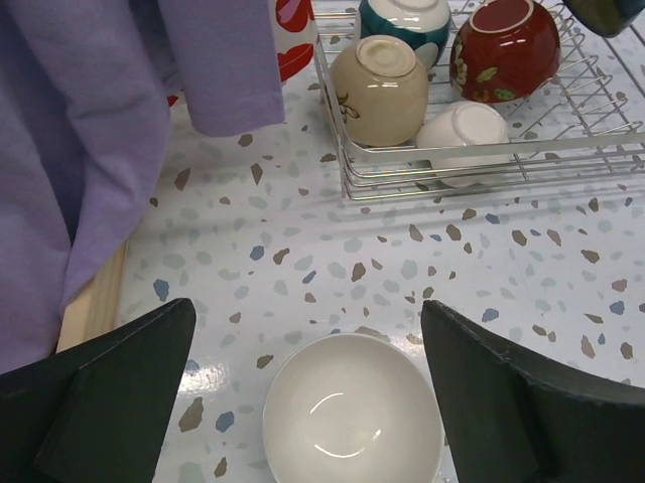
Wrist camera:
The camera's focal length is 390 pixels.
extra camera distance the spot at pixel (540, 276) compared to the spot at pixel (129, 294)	53 mm.
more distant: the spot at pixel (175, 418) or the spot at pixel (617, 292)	The spot at pixel (617, 292).
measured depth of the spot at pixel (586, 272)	397 mm.
